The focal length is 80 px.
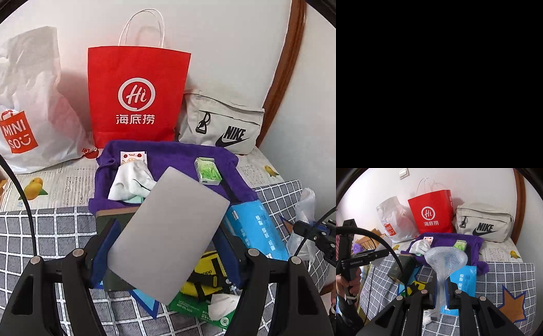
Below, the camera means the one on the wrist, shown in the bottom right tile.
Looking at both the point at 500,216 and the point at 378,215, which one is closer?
the point at 500,216

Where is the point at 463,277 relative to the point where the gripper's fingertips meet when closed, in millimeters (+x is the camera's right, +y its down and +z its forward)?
(59, 23, 80)

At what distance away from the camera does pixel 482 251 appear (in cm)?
34.0

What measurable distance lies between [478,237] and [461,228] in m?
0.10

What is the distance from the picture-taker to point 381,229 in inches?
29.27

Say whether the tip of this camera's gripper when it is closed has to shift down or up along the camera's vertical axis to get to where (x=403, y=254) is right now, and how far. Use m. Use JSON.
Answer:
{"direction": "up", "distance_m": 0.044}

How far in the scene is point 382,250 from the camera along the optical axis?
15.5cm

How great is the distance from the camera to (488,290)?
0.703 ft

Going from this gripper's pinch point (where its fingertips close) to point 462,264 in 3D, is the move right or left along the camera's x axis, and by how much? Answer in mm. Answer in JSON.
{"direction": "right", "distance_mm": 33}

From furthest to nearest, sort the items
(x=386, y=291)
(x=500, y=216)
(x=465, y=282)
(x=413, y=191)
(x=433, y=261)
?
(x=413, y=191) → (x=500, y=216) → (x=386, y=291) → (x=465, y=282) → (x=433, y=261)

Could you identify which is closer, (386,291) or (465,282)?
(465,282)

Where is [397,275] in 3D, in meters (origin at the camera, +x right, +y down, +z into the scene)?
(-0.157, 0.071, 0.252)

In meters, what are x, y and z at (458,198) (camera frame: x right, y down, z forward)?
(0.111, -0.369, 0.408)

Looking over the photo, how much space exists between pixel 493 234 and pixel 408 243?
1.716 feet

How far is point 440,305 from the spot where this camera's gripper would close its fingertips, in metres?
0.05

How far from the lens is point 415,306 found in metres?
0.05

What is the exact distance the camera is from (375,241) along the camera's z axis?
2.441 ft

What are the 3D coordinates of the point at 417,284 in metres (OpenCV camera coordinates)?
(-0.086, 0.103, 0.264)

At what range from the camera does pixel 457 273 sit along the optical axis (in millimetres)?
222

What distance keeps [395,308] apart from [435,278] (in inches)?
2.46

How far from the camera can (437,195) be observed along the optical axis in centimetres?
30.6

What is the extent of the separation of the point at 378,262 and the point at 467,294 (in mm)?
223

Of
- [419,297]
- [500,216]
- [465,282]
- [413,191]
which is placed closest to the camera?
[419,297]

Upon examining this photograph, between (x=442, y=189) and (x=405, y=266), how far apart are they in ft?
1.64

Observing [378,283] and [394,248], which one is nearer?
[378,283]

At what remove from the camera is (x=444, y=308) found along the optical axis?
161mm

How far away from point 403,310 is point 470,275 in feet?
0.64
